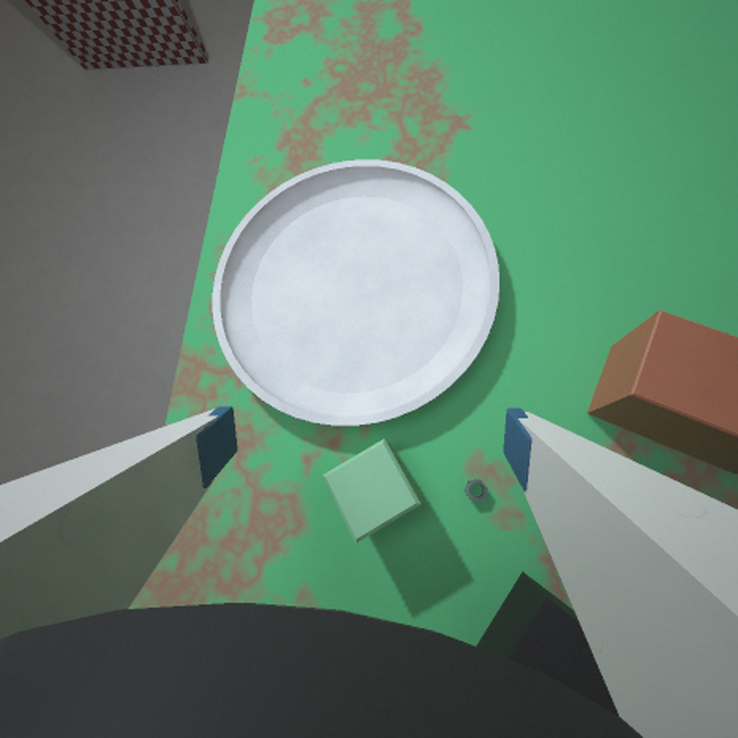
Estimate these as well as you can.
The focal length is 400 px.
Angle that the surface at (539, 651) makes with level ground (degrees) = 0
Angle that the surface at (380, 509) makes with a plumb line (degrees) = 90
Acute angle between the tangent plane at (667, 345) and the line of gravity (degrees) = 90
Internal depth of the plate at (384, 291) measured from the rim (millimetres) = 9
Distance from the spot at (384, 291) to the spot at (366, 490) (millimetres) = 111
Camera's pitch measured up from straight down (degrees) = 18
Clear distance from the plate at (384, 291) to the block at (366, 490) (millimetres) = 11
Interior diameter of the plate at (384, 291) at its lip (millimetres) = 150
